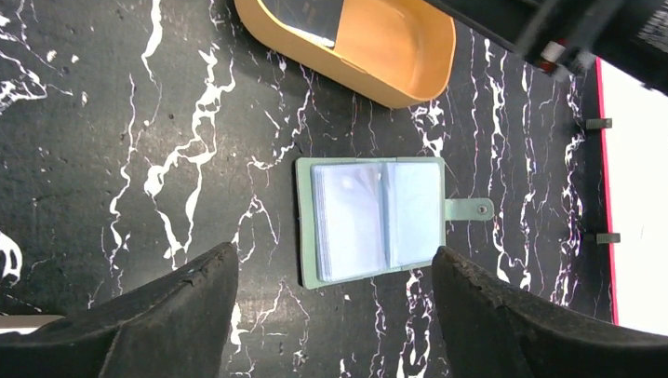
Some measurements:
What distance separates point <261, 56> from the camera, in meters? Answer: 0.312 m
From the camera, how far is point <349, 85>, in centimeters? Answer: 33.4 cm
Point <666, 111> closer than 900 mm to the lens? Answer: yes
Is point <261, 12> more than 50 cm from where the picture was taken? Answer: no
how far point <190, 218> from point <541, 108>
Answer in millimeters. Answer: 438 mm
